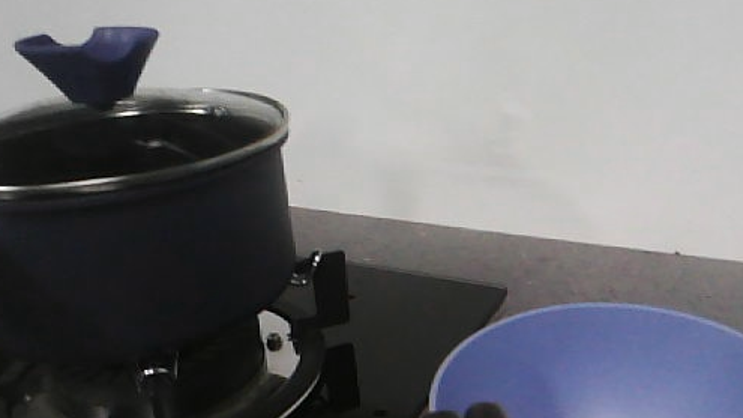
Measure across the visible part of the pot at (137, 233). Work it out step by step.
Physical size ≈ 15.7 cm
Edge pixels: (136, 29), (136, 360)
Apparent size = 360 − 29 = 331 px
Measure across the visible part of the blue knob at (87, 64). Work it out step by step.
Physical size ≈ 3.0 cm
Edge pixels: (87, 39), (87, 104)
Apparent size = 104 − 39 = 65 px
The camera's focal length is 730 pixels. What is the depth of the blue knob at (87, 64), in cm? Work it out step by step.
Depth = focal length × physical size ÷ apparent size = 730 × 3.0 ÷ 65 = 33.7 cm
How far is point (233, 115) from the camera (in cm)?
38.8
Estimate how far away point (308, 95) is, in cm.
63.5
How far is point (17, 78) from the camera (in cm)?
74.4
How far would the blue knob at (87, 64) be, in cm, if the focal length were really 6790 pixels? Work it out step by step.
Depth = focal length × physical size ÷ apparent size = 6790 × 3.0 ÷ 65 = 313.4 cm
